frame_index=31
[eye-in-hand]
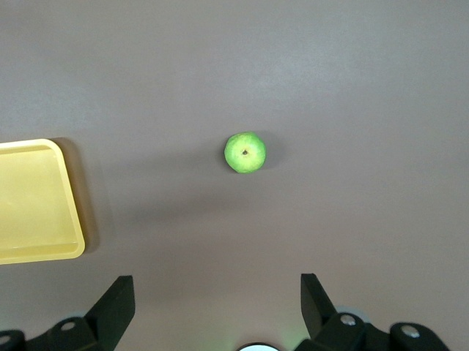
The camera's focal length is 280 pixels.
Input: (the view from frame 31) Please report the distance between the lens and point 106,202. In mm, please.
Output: Looks like 613 mm.
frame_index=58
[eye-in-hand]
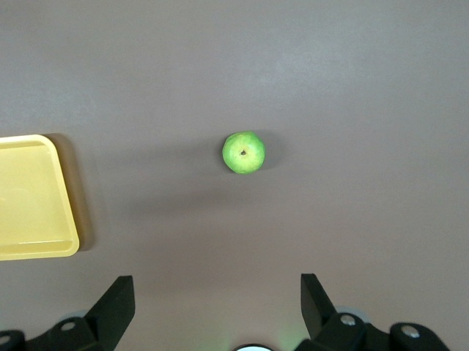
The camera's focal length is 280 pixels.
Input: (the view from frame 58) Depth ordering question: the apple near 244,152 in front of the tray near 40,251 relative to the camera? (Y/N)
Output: Y
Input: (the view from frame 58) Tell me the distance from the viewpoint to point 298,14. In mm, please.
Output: About 488 mm from the camera.
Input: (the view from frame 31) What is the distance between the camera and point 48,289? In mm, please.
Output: 672 mm.
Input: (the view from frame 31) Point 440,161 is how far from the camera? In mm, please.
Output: Roughly 556 mm.
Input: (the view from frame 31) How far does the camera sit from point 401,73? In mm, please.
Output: About 522 mm from the camera.
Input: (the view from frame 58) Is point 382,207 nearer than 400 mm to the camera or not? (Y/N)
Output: N
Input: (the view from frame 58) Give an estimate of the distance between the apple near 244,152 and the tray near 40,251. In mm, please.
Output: They're about 499 mm apart.
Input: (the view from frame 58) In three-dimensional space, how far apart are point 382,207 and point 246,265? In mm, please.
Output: roughly 306 mm
